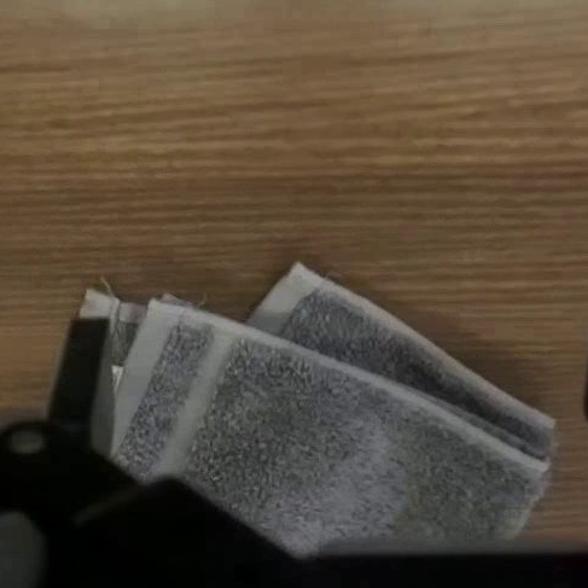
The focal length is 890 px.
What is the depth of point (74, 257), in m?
0.368
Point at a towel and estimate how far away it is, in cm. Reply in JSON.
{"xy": [325, 419], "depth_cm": 36.8}
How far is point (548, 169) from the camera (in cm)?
35.6
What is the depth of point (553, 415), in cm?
37.5
